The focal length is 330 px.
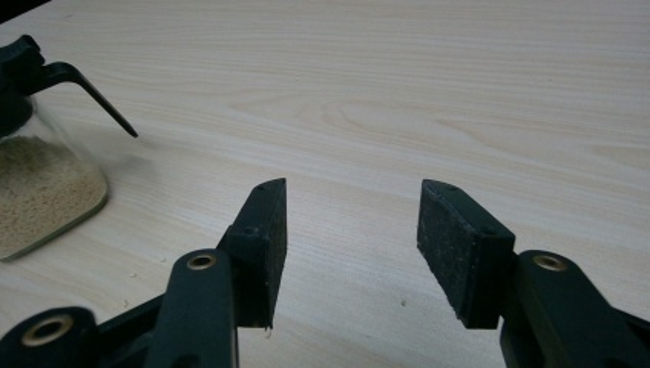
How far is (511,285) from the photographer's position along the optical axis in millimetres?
70

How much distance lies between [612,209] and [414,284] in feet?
0.350

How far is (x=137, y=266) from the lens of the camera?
179mm

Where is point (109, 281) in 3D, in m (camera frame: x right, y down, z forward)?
(-0.114, 0.052, 0.175)

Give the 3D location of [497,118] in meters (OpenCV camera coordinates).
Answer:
(0.113, -0.042, 0.216)

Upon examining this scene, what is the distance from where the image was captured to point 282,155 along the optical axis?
221 millimetres

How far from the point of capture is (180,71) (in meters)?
0.320

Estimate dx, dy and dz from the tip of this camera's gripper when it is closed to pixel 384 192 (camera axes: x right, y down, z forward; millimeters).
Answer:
(25, -2, 77)

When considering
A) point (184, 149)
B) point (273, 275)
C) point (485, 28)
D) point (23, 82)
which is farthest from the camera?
point (485, 28)

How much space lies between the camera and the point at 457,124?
0.217m

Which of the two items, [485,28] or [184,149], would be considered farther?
[485,28]

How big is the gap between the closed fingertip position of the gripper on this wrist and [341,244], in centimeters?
6.3

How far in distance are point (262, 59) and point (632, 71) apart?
0.937ft

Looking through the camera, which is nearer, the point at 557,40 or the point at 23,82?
the point at 23,82

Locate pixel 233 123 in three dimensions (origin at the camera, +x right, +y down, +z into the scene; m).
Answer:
(-0.068, -0.046, 0.252)

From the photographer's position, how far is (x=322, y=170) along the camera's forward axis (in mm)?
206

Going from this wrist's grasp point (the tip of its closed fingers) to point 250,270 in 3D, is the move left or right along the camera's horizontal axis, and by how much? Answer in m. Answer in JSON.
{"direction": "left", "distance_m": 0.025}

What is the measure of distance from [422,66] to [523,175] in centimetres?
12.7

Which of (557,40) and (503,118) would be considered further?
(557,40)

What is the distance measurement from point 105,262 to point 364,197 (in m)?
0.149

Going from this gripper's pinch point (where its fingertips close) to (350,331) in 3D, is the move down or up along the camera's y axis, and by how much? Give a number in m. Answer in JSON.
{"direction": "down", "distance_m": 0.056}

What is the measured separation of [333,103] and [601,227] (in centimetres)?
17.6

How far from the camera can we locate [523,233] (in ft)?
0.526

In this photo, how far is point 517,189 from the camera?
17.8 centimetres

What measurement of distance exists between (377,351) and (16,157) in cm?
22.3

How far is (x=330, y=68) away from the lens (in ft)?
0.936

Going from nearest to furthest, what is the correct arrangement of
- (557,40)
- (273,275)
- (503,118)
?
1. (273,275)
2. (503,118)
3. (557,40)
